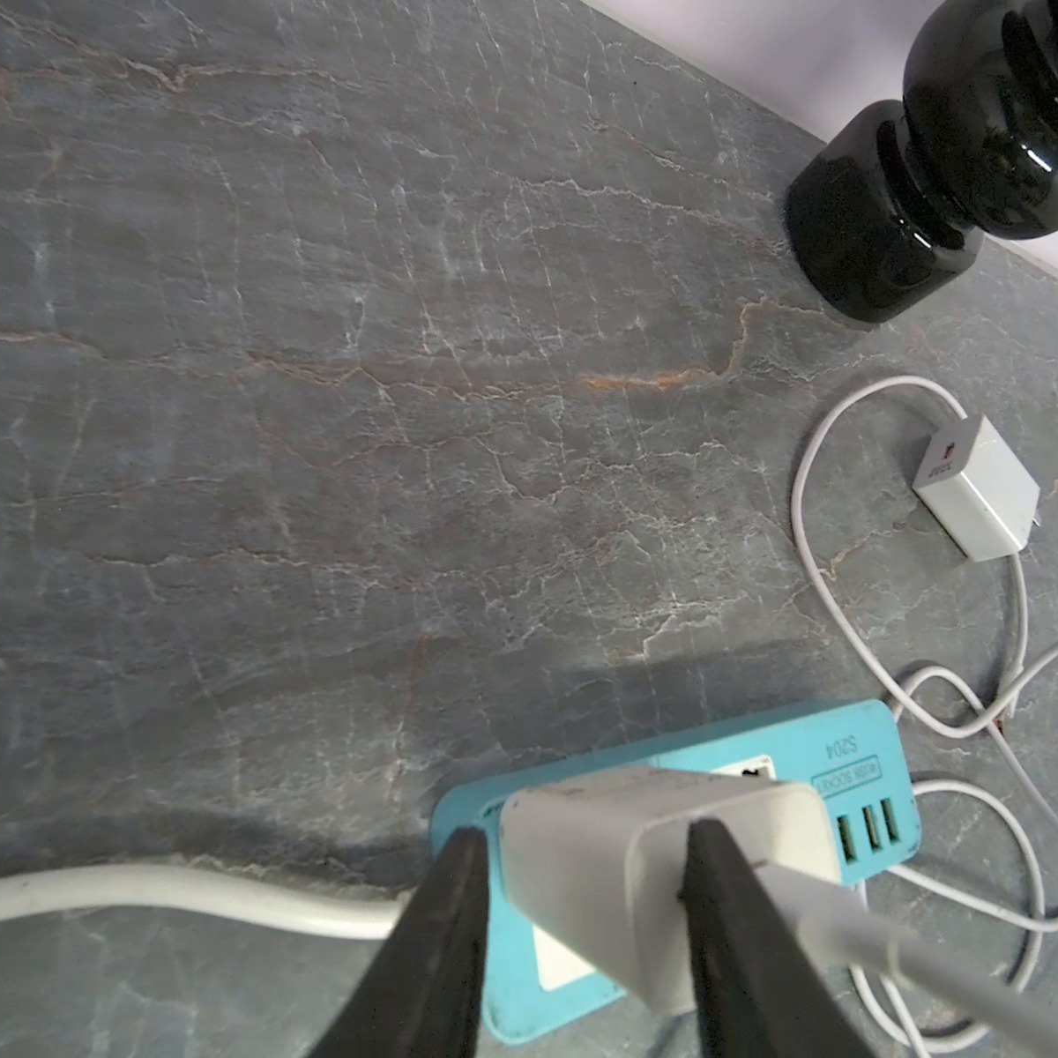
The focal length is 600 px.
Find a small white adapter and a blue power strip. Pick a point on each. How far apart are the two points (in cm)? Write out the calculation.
Small white adapter: pixel (974, 482), depth ≈ 28.6 cm
Blue power strip: pixel (827, 743), depth ≈ 19.6 cm
Gap in the image plane ≈ 13.9 cm
Depth gap = 28.6 - 19.6 = 9.0 cm
Distance = √(gap in the image plane² + depth gap²) = √(13.9² + 9.0²) = 16.6 cm
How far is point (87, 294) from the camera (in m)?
0.160
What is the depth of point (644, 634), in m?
0.211
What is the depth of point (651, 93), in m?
0.293
